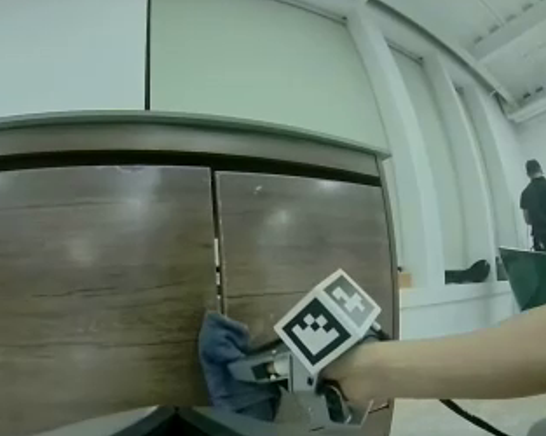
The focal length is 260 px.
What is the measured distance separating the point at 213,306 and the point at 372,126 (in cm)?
180.8

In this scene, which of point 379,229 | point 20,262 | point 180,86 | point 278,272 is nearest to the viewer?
point 20,262

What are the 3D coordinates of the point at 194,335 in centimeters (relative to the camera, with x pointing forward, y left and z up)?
(33.7, 10.4, -16.6)

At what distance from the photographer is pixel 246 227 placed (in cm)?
41.8

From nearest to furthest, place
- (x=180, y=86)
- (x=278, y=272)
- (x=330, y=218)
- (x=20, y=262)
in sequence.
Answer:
(x=20, y=262) < (x=278, y=272) < (x=330, y=218) < (x=180, y=86)

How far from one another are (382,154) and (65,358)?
70.9cm

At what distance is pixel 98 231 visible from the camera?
307 millimetres

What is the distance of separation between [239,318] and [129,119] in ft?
1.152

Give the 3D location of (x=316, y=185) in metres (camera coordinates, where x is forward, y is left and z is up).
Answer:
(0.506, -0.078, 0.058)

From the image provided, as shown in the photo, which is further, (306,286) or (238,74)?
(238,74)

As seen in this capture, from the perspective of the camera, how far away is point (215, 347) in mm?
323

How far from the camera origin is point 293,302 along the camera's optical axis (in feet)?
1.399

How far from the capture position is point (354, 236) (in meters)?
0.523

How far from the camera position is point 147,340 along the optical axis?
302mm

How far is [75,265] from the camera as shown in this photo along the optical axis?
27.8 cm

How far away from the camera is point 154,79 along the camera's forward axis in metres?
1.215

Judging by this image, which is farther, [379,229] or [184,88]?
[184,88]

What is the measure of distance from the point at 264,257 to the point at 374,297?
0.809ft

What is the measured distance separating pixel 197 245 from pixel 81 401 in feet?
0.947

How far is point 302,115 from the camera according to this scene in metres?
1.562

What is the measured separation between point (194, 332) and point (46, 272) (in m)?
0.230

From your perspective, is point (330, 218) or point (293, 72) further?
point (293, 72)

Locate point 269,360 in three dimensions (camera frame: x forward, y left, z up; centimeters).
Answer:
(28.7, -0.5, -16.3)
